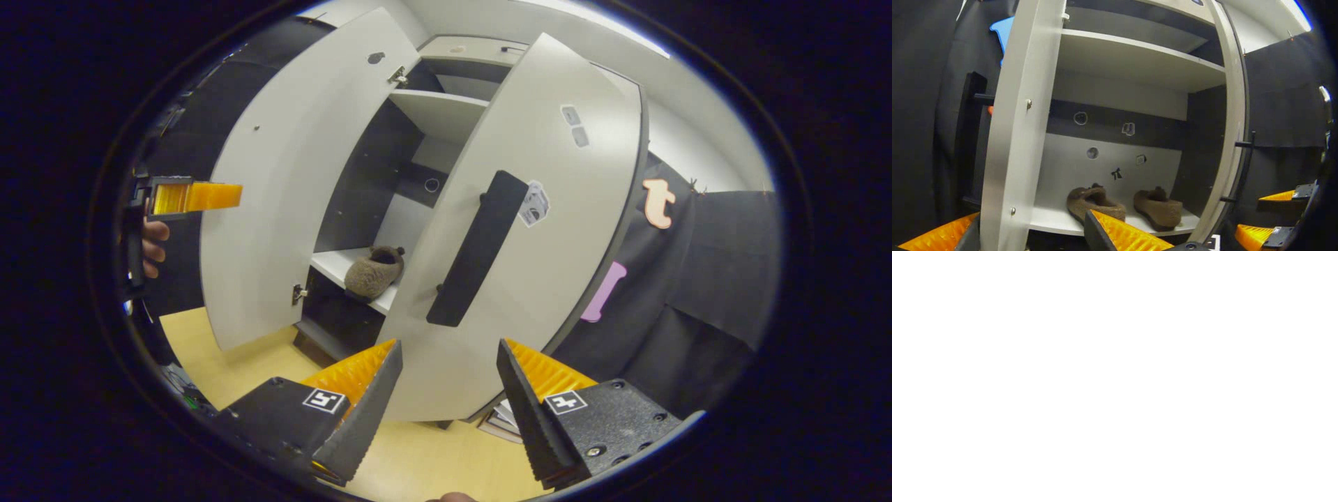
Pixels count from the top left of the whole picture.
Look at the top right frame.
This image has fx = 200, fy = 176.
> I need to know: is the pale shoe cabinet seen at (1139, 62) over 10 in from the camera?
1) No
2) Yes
2
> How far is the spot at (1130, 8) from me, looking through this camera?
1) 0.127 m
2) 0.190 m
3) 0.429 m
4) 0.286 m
3
